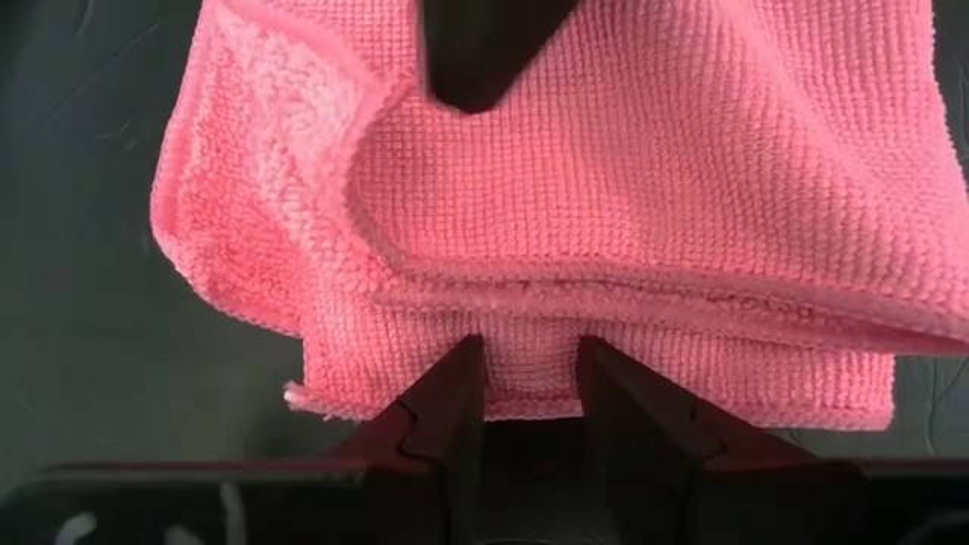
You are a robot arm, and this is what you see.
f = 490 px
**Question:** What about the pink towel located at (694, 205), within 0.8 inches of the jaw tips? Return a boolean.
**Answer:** False

